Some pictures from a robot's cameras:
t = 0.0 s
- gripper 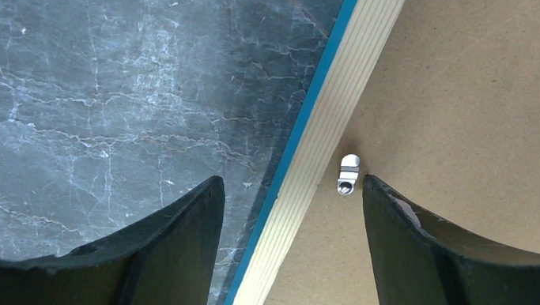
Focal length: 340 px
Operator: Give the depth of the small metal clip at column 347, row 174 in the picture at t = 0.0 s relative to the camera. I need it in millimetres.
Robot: Approximately 149 millimeters
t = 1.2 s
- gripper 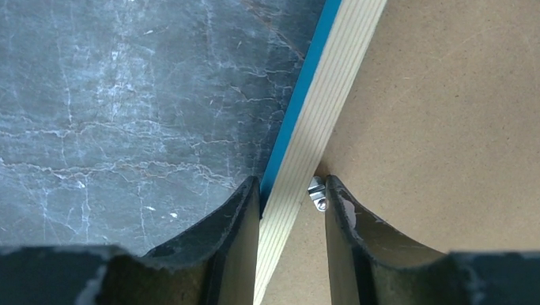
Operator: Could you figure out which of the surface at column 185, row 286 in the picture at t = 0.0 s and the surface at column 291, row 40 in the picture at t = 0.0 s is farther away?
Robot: The surface at column 291, row 40 in the picture at t = 0.0 s
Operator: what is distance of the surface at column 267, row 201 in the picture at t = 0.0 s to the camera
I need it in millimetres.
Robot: Approximately 159 millimeters
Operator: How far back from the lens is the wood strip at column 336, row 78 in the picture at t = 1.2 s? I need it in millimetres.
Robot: Approximately 125 millimeters
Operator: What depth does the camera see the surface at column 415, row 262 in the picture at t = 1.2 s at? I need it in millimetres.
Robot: Approximately 63 millimeters
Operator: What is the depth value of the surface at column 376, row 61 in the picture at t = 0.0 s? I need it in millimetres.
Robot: Approximately 128 millimeters
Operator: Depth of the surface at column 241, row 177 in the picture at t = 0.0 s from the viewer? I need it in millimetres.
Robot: Approximately 160 millimeters
